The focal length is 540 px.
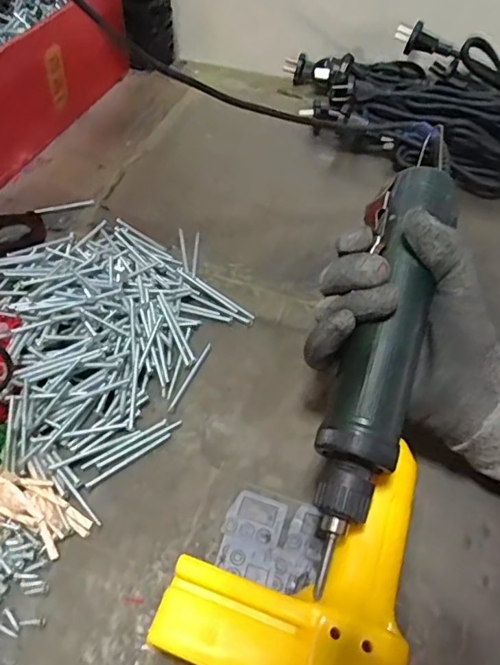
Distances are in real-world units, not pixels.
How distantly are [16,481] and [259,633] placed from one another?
17.0 cm

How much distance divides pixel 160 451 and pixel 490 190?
15.63 inches

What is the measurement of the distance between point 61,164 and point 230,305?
26.0 cm

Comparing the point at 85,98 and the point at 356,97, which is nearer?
the point at 356,97

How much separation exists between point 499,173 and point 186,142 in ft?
1.061

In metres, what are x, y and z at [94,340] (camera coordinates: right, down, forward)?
(-0.110, 0.005, 0.375)

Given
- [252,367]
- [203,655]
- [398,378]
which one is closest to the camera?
[203,655]

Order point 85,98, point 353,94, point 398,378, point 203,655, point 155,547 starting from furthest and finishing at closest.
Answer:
point 85,98 > point 353,94 > point 155,547 > point 398,378 > point 203,655

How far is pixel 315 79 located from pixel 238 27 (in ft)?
0.969

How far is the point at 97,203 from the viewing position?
1.660ft

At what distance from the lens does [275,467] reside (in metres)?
0.351

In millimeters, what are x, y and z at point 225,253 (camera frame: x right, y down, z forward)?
(-21, -69, 467)

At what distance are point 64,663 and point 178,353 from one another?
20.0 cm

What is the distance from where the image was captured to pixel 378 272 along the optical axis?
289mm

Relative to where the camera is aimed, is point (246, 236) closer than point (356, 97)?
Yes

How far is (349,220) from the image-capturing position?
1.600ft

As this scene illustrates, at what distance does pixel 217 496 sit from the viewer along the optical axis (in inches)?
13.37

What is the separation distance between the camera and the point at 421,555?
323 mm

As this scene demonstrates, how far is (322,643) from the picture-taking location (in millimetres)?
249

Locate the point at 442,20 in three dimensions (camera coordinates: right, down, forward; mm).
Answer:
(263, -427, 731)

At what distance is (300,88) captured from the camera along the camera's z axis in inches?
25.19

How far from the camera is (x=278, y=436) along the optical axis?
14.37 inches

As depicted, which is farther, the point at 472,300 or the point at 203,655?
the point at 472,300
